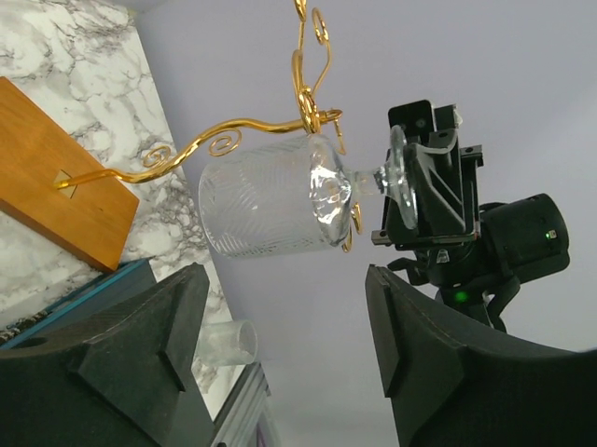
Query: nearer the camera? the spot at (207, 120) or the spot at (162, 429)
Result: the spot at (162, 429)
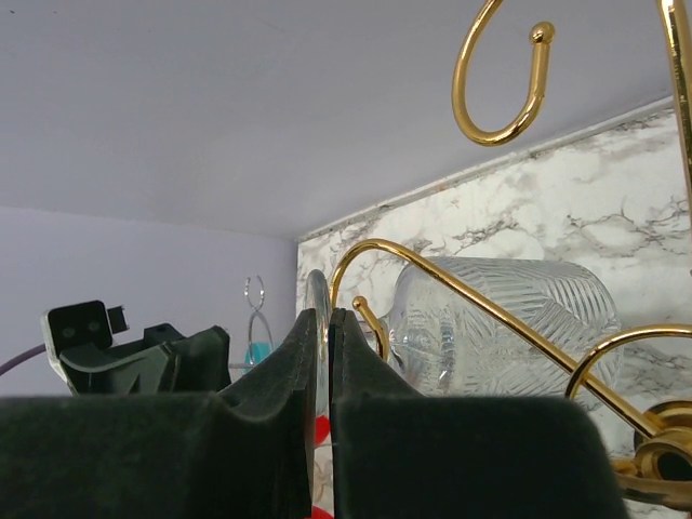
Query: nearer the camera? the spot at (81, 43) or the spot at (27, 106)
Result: the spot at (81, 43)
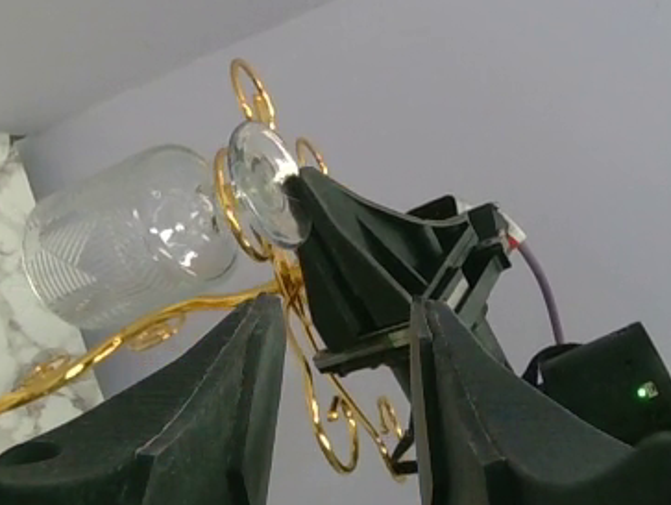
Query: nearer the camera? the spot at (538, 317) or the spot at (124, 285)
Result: the spot at (124, 285)
